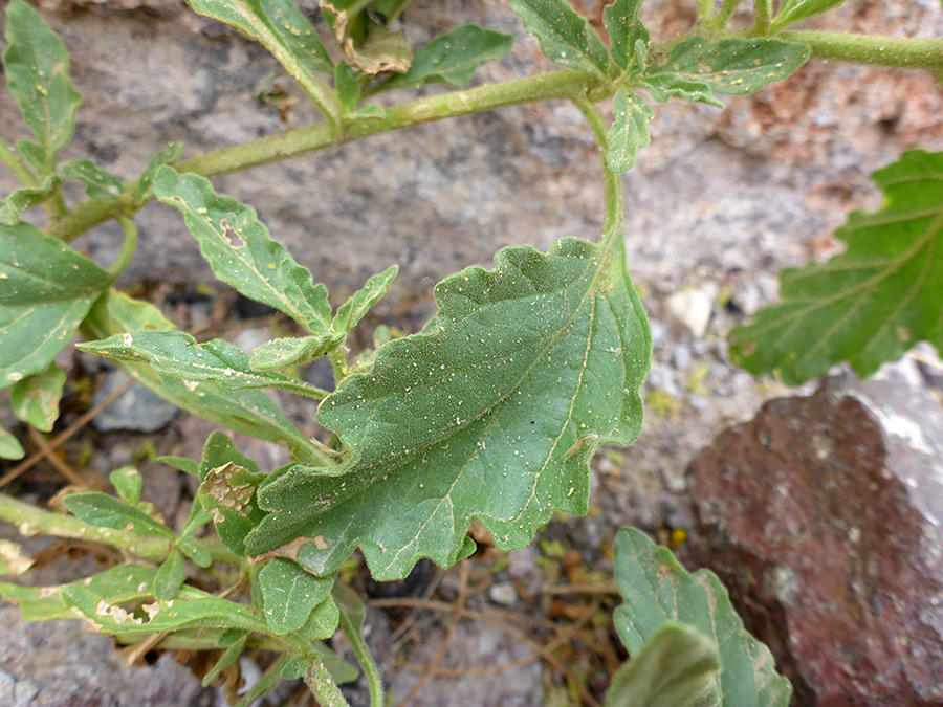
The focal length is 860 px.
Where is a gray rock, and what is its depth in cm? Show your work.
Position in the image: (131, 407)
Endpoints: (93, 398), (174, 417)
Span in pixels = √((174 - 93)² + (417 - 398)²) = 83 px
Actual span ≈ 1.6 cm
Distance from the camera = focal length · actual span / span in pixels = 860 · 1.6 / 83 = 16.6 cm
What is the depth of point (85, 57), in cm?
14.7
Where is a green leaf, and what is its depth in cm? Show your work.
Position in the image: (473, 416)
Endpoints: (253, 554), (633, 290)
Span in pixels = √((633 - 253)² + (554 - 290)²) = 463 px
Actual span ≈ 6.1 cm
Distance from the camera = focal length · actual span / span in pixels = 860 · 6.1 / 463 = 11.3 cm
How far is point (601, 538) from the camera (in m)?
0.17
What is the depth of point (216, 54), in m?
0.15
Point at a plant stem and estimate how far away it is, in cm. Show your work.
Position in the image: (351, 132)
Endpoints: (49, 233), (594, 78)
Span in pixels = √((594 - 49)² + (233 - 78)²) = 567 px
Actual span ≈ 9.2 cm
Distance from the camera = focal length · actual span / span in pixels = 860 · 9.2 / 567 = 14.0 cm
